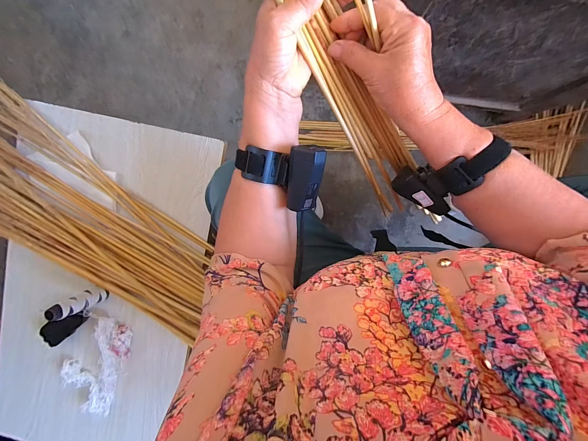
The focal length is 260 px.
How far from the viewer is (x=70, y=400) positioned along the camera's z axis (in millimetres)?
600

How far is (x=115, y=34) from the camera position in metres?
0.86

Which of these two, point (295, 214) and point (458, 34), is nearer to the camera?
point (295, 214)

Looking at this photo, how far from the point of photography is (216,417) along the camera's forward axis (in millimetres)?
166

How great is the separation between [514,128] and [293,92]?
32.09 inches

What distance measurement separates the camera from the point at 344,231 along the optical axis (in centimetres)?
85.7

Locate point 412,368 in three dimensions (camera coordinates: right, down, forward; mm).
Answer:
(87, 108, 193)

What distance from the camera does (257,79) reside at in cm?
26.4

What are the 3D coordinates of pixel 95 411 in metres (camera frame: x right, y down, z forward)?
(-0.445, 0.427, 0.591)

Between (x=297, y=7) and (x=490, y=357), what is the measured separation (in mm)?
316

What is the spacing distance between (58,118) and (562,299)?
0.84m

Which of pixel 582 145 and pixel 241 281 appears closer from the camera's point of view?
pixel 241 281

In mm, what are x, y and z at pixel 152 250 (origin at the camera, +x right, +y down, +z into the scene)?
(-300, 64, 560)

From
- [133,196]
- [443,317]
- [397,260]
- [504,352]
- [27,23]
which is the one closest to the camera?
[504,352]

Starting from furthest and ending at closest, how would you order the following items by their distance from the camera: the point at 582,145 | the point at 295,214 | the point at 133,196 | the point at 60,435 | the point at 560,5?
1. the point at 582,145
2. the point at 60,435
3. the point at 133,196
4. the point at 560,5
5. the point at 295,214

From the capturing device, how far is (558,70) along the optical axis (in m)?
0.51

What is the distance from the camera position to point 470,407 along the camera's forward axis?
0.493 feet

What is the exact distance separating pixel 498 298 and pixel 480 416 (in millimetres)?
88

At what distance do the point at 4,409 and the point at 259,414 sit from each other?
87.7 cm

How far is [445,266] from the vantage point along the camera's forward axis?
24.9cm

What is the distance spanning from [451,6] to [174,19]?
0.82m

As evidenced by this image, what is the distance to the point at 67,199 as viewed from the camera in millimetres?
558

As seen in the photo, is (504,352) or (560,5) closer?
(504,352)
